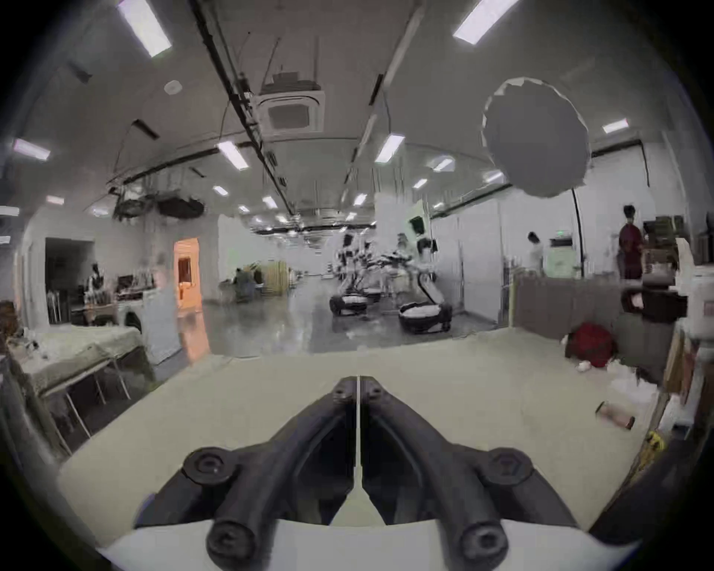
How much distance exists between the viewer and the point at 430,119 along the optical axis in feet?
15.263

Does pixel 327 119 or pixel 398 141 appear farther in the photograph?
pixel 327 119

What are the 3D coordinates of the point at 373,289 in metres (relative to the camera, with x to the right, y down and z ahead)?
(0.410, 0.072, 5.331)

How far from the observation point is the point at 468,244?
10.530ft

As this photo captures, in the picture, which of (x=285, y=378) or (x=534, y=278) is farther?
(x=534, y=278)

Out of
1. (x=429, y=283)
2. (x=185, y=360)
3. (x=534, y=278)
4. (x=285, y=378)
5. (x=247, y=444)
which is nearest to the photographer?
(x=247, y=444)

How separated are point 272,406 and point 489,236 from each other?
10.671 ft

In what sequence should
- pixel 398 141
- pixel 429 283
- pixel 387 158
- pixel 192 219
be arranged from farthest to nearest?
1. pixel 192 219
2. pixel 387 158
3. pixel 398 141
4. pixel 429 283

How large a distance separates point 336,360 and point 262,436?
0.580 m

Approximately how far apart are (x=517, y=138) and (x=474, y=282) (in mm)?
2526

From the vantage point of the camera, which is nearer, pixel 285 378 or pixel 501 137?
pixel 285 378

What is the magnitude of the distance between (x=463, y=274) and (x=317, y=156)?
6403mm

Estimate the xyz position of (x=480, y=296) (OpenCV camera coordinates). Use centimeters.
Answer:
(195.5, 15.7, 299.9)

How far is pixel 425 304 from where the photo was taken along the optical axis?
284.1 cm

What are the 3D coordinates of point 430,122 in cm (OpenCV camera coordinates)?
(217.1, -487.0, 480.1)

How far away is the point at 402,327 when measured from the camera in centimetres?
288.4

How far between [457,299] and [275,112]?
436.3 centimetres

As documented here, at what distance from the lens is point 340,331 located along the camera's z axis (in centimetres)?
317.0

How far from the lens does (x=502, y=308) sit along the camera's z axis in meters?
2.545

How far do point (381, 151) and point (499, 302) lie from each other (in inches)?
150.69

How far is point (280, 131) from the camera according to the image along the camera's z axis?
2.736 metres

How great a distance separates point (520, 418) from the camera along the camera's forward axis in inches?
16.38

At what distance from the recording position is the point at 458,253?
3523mm
